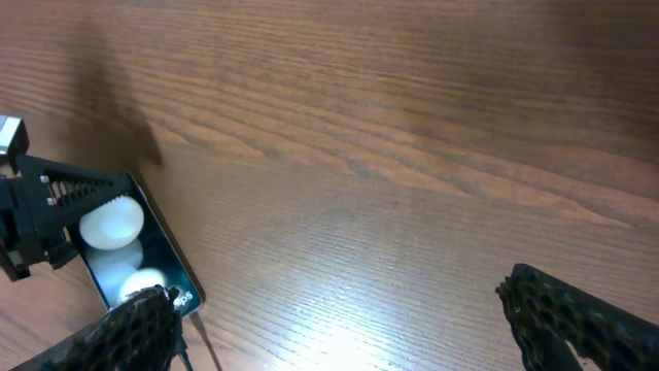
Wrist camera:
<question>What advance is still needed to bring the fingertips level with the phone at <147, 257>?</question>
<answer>0.193 m.</answer>
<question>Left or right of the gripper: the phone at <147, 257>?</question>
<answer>Left.</answer>
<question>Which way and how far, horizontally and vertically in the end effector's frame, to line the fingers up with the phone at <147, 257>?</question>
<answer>0.176 m to the left; 0.129 m down.</answer>
